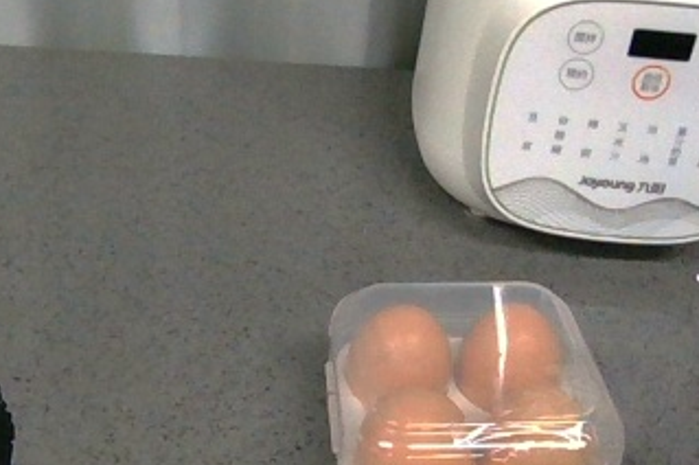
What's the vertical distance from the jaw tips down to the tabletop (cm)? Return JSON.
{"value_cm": 19.4}
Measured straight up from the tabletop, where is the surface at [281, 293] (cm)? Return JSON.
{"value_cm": 0.0}
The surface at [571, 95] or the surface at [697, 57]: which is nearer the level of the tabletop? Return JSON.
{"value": "surface at [571, 95]"}
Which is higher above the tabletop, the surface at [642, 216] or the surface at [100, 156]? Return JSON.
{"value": "surface at [642, 216]"}
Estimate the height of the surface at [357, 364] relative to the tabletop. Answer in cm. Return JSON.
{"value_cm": 5.1}
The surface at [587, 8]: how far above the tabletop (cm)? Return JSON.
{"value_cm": 14.8}
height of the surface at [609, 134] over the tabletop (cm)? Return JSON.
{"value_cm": 8.5}
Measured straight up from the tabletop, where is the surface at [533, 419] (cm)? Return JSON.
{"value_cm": 6.5}
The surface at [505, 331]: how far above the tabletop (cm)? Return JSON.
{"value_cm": 6.2}
